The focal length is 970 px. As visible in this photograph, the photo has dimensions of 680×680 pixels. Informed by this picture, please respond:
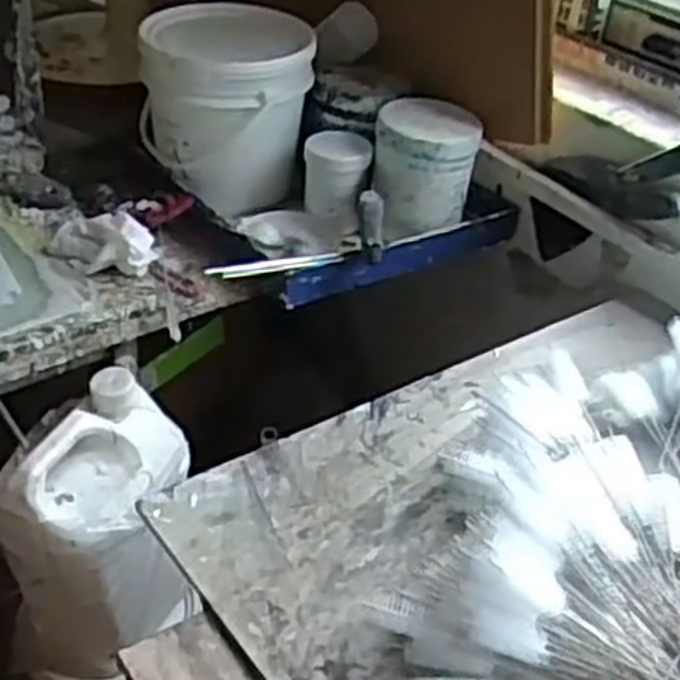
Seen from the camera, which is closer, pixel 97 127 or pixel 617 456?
pixel 617 456

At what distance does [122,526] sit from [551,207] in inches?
21.88

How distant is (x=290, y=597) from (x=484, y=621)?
0.531 ft

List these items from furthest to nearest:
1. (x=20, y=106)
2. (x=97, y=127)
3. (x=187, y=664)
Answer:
(x=97, y=127) → (x=20, y=106) → (x=187, y=664)

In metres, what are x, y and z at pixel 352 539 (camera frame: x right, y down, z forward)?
(0.009, 0.147, 0.714)

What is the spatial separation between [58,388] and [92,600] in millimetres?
232

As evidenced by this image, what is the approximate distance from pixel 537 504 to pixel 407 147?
0.46 m

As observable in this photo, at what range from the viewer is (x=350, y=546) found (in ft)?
2.33

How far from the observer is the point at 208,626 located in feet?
2.14

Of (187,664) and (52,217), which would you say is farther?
(52,217)

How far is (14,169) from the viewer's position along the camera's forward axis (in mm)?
1103

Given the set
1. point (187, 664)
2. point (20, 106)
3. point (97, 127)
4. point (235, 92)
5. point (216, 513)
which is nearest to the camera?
point (187, 664)

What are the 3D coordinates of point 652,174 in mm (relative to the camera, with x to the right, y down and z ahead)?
(296, -157, 931)

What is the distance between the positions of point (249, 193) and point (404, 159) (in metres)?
0.19

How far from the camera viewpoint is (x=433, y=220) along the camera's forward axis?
1064 mm

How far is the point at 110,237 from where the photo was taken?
958 millimetres

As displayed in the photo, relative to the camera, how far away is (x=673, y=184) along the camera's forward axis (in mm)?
922

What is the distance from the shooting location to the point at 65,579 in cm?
88.6

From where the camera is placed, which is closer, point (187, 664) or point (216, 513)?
point (187, 664)

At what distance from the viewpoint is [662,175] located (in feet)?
3.03

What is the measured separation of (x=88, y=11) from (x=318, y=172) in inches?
21.08

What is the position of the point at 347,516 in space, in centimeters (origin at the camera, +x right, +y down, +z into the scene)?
(0.6, 13.4, 73.0)

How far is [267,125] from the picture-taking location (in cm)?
104.7
